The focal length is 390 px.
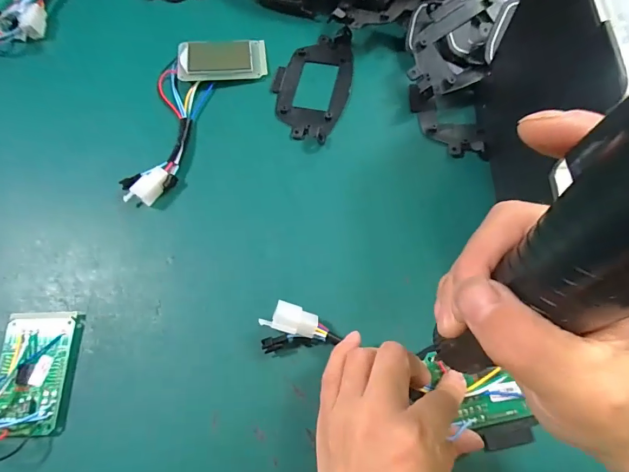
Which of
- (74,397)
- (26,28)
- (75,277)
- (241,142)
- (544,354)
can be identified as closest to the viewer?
(544,354)

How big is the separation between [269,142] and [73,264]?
0.186 metres

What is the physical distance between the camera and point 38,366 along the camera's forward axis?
27.1cm

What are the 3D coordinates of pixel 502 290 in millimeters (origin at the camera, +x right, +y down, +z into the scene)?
(61, 18, 127)

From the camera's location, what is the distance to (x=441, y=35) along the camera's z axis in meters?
0.333

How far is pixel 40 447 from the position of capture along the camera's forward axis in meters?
0.258

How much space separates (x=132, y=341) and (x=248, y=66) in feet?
0.849

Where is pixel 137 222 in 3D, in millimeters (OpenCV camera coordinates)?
(-145, -11, 319)

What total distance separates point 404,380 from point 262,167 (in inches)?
8.06

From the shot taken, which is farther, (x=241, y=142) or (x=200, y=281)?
(x=241, y=142)

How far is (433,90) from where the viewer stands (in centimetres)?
32.7

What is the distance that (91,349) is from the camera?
0.279 m

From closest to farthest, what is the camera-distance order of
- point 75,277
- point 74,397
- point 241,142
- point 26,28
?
1. point 74,397
2. point 75,277
3. point 241,142
4. point 26,28

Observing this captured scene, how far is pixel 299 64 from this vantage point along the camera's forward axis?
0.368 metres

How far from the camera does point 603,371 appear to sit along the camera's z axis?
116 millimetres

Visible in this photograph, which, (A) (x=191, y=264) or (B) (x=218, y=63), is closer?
(A) (x=191, y=264)

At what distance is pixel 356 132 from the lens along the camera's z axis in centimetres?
33.9

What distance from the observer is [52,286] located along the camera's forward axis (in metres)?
0.300

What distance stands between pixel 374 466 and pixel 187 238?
8.20 inches

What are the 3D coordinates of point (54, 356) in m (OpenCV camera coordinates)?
(-0.183, 0.085, 0.275)

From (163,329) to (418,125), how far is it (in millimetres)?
262

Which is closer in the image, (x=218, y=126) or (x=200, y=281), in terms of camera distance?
(x=200, y=281)

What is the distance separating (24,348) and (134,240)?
0.104m
